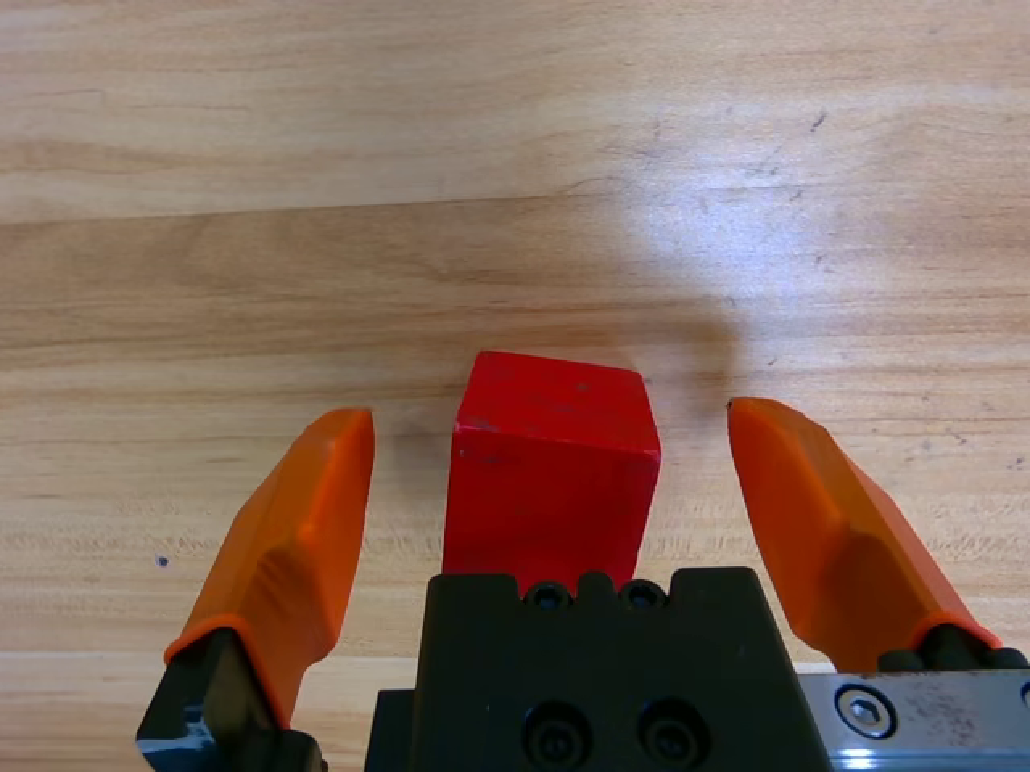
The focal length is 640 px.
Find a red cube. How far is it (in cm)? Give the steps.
Position in the image: (551, 467)
Endpoints: (452, 463), (654, 491)
Apparent span = √((654 - 452)² + (491 - 463)²) = 204 px
True span ≈ 3.7 cm
Depth = focal length · true span / apparent span = 640 · 3.7 / 204 = 11.6 cm
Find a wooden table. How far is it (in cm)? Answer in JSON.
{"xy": [485, 145], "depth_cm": 13.7}
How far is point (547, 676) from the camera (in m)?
0.068
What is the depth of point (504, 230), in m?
0.144
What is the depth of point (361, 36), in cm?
12.9
